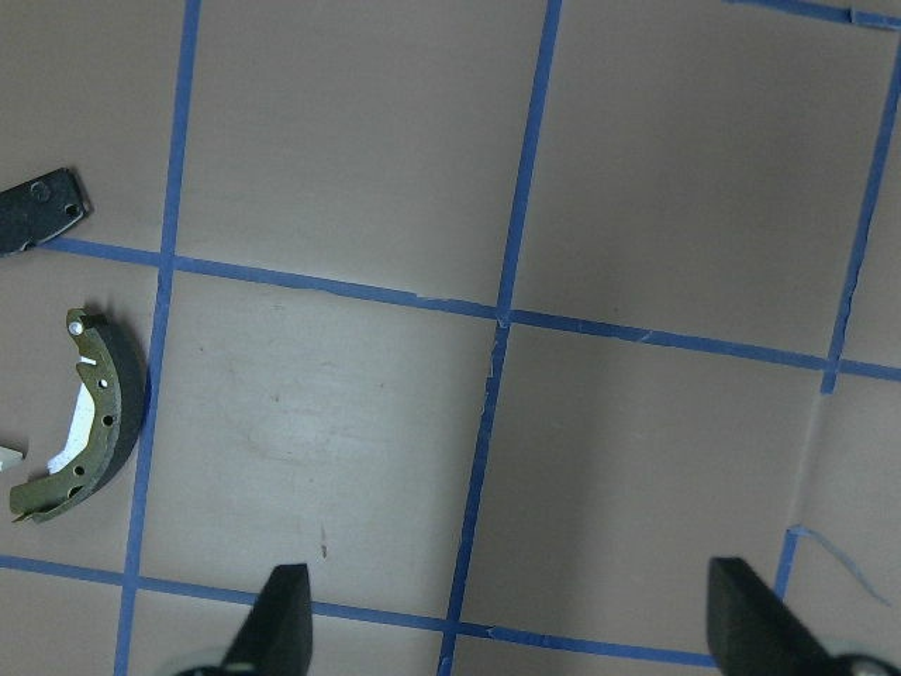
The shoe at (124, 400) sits 370mm from the gripper's fingertips.
